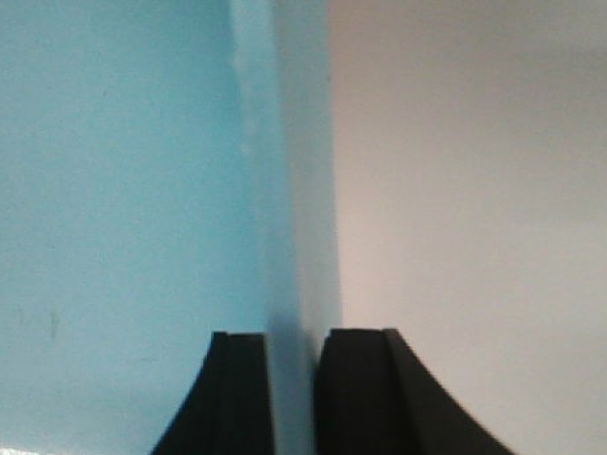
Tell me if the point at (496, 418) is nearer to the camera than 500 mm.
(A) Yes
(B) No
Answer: (A) Yes
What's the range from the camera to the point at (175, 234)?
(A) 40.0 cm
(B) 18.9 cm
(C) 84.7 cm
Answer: (B) 18.9 cm
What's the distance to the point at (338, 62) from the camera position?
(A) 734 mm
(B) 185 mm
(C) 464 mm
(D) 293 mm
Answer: (D) 293 mm
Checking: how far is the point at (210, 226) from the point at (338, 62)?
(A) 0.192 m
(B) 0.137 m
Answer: (B) 0.137 m
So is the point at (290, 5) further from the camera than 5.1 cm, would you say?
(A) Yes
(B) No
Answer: (A) Yes
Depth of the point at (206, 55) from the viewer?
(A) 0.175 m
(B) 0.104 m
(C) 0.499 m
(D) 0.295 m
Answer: (A) 0.175 m
